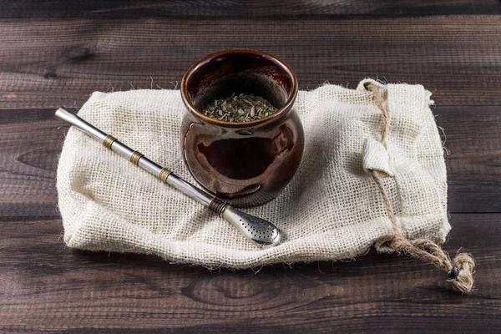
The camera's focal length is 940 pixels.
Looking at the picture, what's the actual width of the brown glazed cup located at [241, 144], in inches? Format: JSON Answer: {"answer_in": 3.1}
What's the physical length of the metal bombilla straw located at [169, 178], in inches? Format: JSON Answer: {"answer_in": 7.0}
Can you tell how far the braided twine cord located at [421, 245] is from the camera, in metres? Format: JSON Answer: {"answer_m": 0.619}
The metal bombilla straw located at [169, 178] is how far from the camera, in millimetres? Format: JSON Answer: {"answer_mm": 655}
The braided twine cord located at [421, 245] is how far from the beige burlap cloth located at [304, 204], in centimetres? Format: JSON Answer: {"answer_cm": 8.5}
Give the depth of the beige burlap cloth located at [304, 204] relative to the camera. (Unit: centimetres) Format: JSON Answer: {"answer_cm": 65.1}
